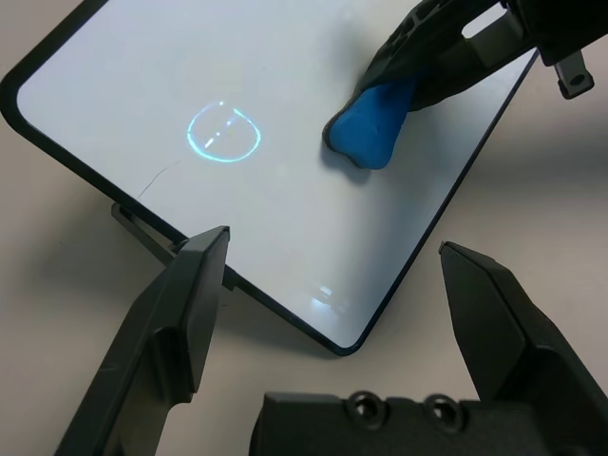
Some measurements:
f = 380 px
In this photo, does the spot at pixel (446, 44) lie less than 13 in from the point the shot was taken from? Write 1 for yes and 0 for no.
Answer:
1
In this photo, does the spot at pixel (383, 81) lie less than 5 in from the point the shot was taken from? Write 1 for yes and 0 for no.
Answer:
0
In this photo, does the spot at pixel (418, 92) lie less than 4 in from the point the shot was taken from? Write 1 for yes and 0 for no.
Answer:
0
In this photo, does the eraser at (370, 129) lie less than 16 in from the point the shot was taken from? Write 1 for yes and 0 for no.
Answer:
1
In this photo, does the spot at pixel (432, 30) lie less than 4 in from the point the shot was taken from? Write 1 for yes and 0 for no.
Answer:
0
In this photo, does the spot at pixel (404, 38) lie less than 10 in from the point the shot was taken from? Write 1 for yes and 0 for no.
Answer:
1
